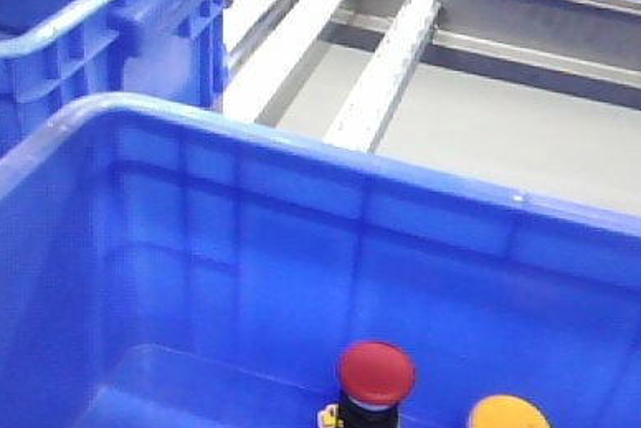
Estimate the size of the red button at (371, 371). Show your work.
True size ≈ 3.7 cm
Edges: (338, 363), (414, 382)
Apparent size = sqrt((414 - 338)^2 + (382 - 363)^2) = 78 px
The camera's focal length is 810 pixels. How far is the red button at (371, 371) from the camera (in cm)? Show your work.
Depth = focal length * true size / apparent size = 810 * 3.7 / 78 = 38.4 cm
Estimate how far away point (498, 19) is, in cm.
90.9
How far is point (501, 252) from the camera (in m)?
0.36
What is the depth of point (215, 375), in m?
0.46
